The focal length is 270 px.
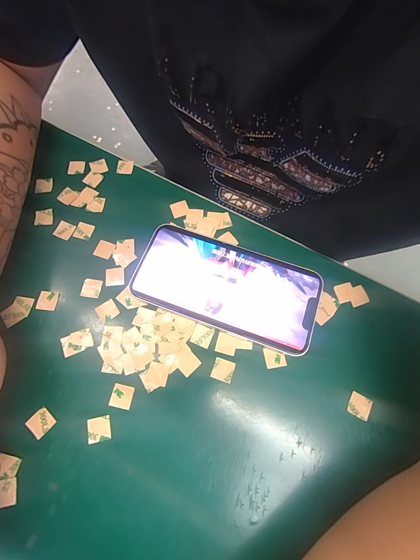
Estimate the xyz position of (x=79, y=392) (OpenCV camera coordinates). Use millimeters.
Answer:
(-94, 81, 194)

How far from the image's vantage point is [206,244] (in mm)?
227

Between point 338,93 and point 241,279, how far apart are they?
129 millimetres

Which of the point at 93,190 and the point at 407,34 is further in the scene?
the point at 93,190

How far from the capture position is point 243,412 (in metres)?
0.191

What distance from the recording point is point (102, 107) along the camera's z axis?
126.3 centimetres

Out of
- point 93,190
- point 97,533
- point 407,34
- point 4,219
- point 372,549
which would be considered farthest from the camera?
point 93,190

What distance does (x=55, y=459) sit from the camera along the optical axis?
0.589ft

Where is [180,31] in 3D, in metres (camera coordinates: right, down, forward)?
(-0.018, -0.153, 0.166)

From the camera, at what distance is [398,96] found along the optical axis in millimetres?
125

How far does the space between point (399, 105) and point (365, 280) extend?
0.133m

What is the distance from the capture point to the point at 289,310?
20.9cm

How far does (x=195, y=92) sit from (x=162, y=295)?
149mm

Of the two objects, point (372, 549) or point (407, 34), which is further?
point (372, 549)

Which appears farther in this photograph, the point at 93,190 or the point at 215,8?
the point at 93,190

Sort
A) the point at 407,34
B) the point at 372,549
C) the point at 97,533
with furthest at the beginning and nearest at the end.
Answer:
the point at 97,533 → the point at 372,549 → the point at 407,34

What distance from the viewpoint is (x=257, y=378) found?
0.655 feet

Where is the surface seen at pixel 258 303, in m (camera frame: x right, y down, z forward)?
(0.038, 0.019, 0.211)

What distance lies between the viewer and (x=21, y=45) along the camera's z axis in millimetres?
201

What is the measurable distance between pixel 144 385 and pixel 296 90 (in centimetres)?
21.5

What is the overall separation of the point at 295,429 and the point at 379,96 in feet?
0.664

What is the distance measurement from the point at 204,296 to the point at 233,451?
0.361ft

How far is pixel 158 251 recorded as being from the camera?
8.86 inches
